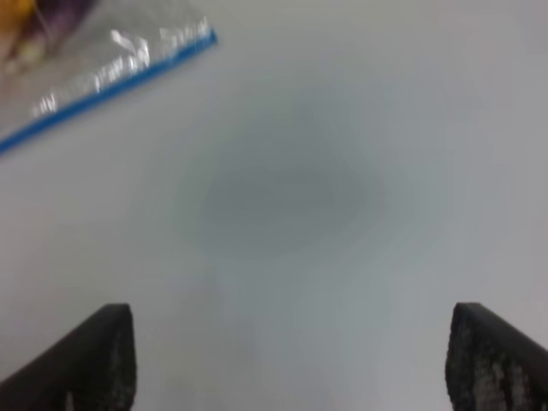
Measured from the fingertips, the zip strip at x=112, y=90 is 401 millimetres away.
